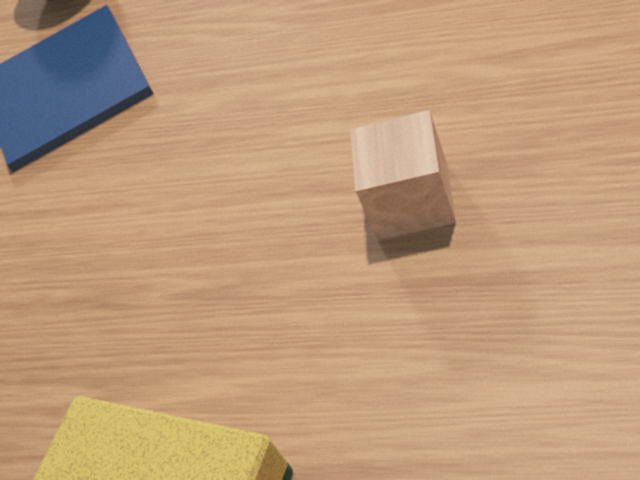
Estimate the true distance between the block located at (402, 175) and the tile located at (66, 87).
About 24.2 cm.

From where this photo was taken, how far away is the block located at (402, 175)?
About 43.4 cm.

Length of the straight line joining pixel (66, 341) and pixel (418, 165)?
About 18.4 cm.

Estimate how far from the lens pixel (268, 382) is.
About 43.7 cm.

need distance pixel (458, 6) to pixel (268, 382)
About 22.6 cm.

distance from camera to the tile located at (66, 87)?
About 58.7 cm.

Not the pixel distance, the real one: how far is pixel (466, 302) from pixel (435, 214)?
About 4.3 cm.

